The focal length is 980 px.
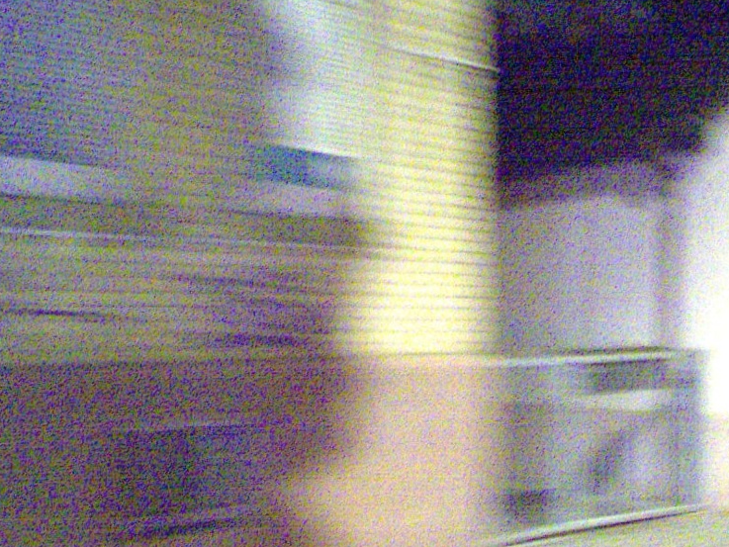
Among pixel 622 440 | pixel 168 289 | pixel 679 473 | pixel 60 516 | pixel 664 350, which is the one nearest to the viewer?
pixel 60 516

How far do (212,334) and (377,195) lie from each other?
149 centimetres

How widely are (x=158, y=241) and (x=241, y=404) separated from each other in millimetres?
1030

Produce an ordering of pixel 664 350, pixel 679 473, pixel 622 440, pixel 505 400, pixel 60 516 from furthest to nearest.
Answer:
pixel 505 400 > pixel 622 440 > pixel 679 473 > pixel 664 350 > pixel 60 516

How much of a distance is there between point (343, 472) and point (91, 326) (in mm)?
1858

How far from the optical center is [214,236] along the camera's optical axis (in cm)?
592

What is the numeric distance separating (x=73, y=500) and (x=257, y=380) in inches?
49.6

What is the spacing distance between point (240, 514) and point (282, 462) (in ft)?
1.34

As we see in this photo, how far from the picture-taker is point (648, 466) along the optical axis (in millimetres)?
9440

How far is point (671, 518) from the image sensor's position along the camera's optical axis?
8279 millimetres

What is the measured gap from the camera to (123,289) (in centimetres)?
558

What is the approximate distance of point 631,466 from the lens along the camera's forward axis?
327 inches

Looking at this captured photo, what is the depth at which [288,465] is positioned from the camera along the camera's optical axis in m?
6.05

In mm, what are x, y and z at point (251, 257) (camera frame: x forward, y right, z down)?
(6069, -679, -84)

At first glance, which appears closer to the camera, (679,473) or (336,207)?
(336,207)

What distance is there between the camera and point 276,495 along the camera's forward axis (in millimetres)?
6029

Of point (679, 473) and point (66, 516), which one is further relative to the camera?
point (679, 473)

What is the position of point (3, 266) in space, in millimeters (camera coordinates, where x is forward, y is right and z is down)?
(5230, -1855, -26)

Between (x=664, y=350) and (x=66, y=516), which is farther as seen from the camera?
(x=664, y=350)

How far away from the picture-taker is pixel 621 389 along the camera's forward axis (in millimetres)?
8246

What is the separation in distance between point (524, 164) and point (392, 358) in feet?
15.8

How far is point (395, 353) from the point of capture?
6610 mm

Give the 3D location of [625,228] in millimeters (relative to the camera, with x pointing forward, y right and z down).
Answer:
(9993, 2680, -438)
